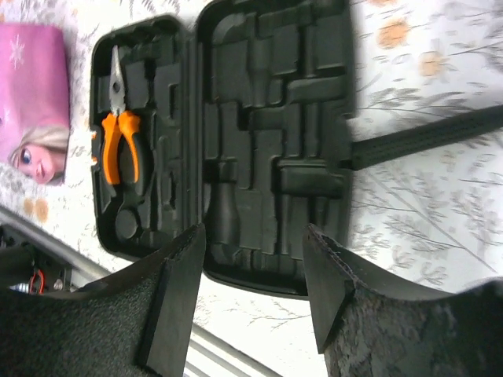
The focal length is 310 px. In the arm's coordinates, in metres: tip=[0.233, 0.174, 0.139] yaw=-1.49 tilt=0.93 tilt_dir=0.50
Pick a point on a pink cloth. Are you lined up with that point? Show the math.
Pink cloth: at (34, 76)
Where the gripper would land if lowered straight down: (320, 208)
Error right in the picture ≈ -0.377 m
Error up in the picture ≈ 0.157 m
Picture right, in the arm's axes = (cos(yaw), sin(yaw)) = (cos(-1.49), sin(-1.49)) = (0.081, -0.997)
Picture up, in the arm's axes = (-sin(yaw), cos(yaw)) = (0.997, 0.081)
Move = error right · picture right + error up · picture up = -0.377 · (0.081, -0.997) + 0.157 · (0.997, 0.081) = (0.126, 0.389) m
Target = tip + move = (0.233, 0.174) + (0.126, 0.389) = (0.359, 0.563) m
Distance to move = √(0.126² + 0.389²) = 0.409 m
Lined up (within 0.02 m)? 0.409 ≥ 0.02, so no
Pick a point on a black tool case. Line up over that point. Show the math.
Black tool case: at (238, 96)
Where the gripper would land if lowered straight down: (320, 208)
Error right in the picture ≈ -0.078 m
Error up in the picture ≈ 0.099 m
Picture right, in the arm's axes = (cos(yaw), sin(yaw)) = (cos(-1.49), sin(-1.49)) = (0.081, -0.997)
Picture up, in the arm's axes = (-sin(yaw), cos(yaw)) = (0.997, 0.081)
Move = error right · picture right + error up · picture up = -0.078 · (0.081, -0.997) + 0.099 · (0.997, 0.081) = (0.092, 0.086) m
Target = tip + move = (0.233, 0.174) + (0.092, 0.086) = (0.325, 0.260) m
Distance to move = √(0.092² + 0.086²) = 0.126 m
Lined up to begin with (within 0.02 m)? 0.126 ≥ 0.02, so no
